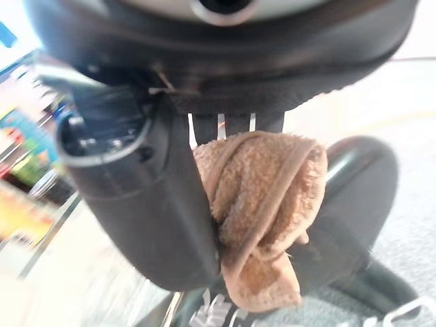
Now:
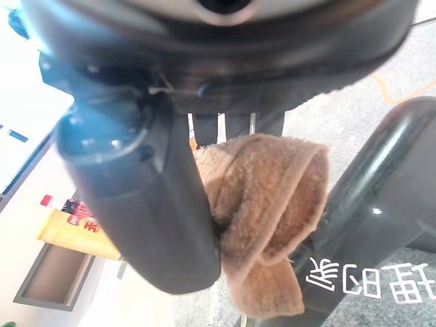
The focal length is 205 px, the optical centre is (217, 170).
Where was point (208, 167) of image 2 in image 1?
moved
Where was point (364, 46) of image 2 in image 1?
on the gripper
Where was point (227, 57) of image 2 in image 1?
on the gripper
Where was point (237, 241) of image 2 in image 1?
moved
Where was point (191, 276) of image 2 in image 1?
moved
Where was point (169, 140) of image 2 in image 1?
on the gripper
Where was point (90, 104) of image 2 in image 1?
moved
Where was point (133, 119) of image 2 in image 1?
moved
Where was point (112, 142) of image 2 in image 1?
moved
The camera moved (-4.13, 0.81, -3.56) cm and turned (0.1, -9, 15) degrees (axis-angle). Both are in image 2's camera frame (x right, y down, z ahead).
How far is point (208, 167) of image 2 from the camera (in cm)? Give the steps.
Same point in image 1: it moved, so can't triangulate
Depth ≈ 8.5 cm
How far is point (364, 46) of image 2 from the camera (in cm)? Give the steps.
Same point in image 1: it moves with the camera, so can't triangulate
Depth ≈ 4.7 cm
